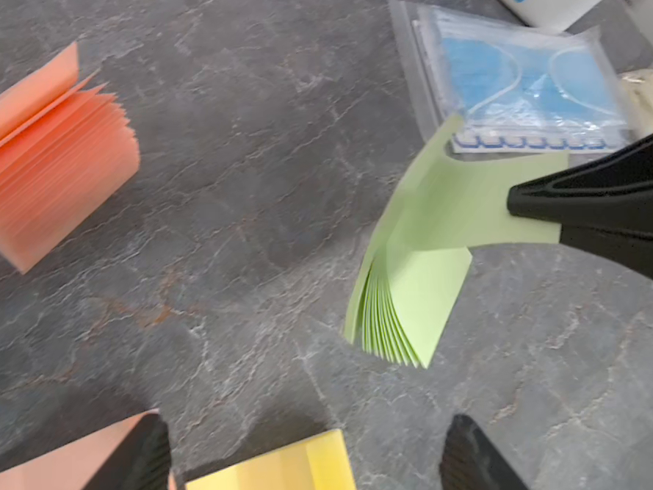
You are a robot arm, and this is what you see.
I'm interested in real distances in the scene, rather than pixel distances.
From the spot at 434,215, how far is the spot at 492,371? 6.9 in
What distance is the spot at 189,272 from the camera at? 10.5 in
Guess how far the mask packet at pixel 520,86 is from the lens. 16.1 in
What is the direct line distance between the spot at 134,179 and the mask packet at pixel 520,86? 12.5 in
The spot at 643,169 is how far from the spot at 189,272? 8.1 in
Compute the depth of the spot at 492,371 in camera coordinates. 12.8 in
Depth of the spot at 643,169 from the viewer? 6.1 in
